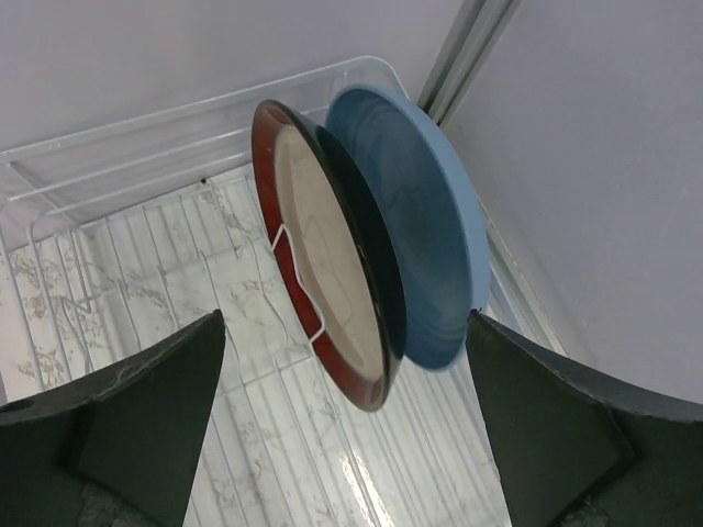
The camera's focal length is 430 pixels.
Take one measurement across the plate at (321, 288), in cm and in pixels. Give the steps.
Real size ≈ 16.5 cm
Edge pixels: (282, 104), (385, 397)
Size in the image = √((385 − 282)² + (397 − 104)²) = 311 px
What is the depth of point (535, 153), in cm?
37.4
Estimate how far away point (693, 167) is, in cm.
26.2
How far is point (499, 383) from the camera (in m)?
0.117
